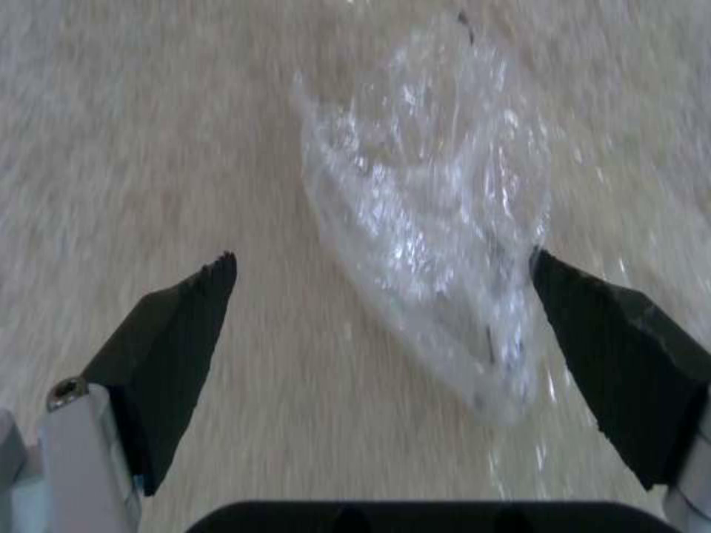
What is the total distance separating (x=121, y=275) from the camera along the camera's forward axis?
17.3cm

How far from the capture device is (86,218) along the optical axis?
17.5cm

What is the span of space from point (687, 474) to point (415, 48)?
19.6 centimetres

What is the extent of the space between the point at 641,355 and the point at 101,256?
209 millimetres

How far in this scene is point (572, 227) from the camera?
0.21 m

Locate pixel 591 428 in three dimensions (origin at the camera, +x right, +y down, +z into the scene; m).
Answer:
(0.127, 0.064, 0.192)

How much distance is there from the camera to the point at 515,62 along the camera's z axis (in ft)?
0.73

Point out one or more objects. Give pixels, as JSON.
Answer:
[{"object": "crumpled clear plastic wrap", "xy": [429, 215]}]

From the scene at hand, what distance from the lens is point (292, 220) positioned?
18.9 cm

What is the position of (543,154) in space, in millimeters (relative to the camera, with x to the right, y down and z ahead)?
(113, -51, 216)

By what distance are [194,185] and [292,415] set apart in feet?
0.33

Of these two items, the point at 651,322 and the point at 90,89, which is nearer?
the point at 651,322

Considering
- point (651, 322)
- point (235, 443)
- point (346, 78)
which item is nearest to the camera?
point (651, 322)

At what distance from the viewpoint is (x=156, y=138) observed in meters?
0.18

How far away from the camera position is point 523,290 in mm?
200

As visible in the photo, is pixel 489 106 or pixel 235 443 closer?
pixel 235 443

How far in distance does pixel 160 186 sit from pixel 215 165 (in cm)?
2.8

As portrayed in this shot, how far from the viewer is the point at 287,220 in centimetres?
18.9
